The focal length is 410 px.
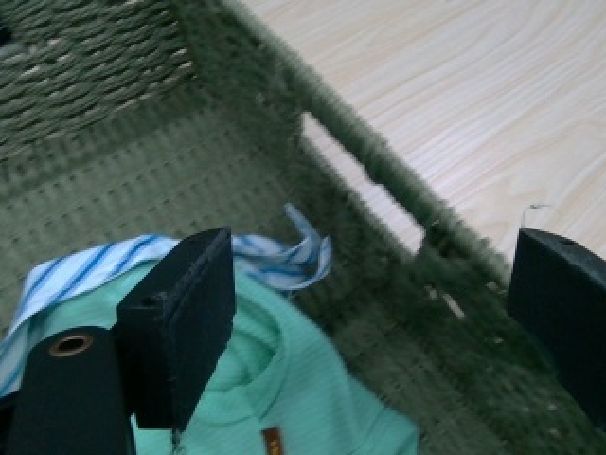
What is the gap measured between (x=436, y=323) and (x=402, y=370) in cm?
4.5

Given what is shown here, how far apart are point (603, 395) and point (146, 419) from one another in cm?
7.9

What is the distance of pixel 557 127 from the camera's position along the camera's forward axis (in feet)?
0.951

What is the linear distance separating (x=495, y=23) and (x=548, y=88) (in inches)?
3.29

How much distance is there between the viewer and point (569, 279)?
7.6 centimetres

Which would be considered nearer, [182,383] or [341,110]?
[182,383]

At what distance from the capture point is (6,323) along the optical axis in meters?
0.236

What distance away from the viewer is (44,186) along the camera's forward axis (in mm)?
278

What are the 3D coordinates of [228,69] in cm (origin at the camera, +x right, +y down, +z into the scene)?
(-4.1, -8.9, 23.4)

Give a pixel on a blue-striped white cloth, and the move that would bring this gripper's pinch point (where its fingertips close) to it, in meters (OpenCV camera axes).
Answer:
(106, 264), offset (-0.104, 0.009, 0.074)

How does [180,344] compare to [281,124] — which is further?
[281,124]

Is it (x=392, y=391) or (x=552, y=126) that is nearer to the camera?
(x=392, y=391)

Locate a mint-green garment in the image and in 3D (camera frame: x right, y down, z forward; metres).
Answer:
(315,399), at (0.006, 0.077, 0.183)

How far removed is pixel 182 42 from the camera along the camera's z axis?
11.39 inches

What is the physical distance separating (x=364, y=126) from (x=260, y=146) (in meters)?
0.139

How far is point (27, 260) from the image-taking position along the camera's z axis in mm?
254

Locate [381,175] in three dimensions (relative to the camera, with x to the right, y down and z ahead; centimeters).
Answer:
(2.8, -1.8, 14.3)

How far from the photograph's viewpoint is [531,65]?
1.059 feet

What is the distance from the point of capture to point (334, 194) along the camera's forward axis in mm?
200
